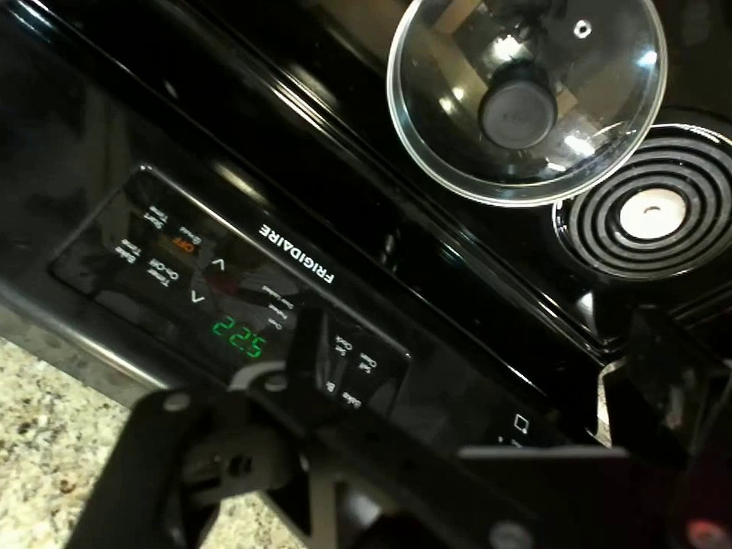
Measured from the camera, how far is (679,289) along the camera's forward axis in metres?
0.54

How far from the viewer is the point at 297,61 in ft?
1.57

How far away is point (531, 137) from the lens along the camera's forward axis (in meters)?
0.39

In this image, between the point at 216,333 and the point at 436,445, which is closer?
the point at 216,333

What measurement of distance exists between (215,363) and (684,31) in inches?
15.85

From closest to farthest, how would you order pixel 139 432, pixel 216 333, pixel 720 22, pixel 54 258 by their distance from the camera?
pixel 139 432
pixel 54 258
pixel 216 333
pixel 720 22

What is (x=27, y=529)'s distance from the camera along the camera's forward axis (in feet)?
1.03

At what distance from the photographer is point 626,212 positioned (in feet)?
1.62

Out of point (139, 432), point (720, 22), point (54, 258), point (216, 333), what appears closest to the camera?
point (139, 432)

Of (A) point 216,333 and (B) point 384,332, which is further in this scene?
(B) point 384,332

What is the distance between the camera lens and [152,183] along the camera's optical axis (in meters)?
0.35

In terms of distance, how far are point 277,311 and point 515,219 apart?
0.27 metres

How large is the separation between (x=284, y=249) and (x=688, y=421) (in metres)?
0.30

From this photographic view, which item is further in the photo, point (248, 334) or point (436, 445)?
point (436, 445)

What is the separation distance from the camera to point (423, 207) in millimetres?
533

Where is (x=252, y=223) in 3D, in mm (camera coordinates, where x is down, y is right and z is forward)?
(-35, -78, 382)

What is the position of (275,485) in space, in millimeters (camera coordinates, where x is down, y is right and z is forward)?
(44, -19, 117)

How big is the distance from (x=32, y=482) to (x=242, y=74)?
0.34 meters

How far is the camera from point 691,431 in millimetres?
127

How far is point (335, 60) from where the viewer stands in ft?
1.55

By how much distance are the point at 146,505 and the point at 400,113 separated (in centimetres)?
42.2

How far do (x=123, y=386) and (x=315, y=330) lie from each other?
233 millimetres

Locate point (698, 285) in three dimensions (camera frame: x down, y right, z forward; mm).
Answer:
(11, 322, 536)
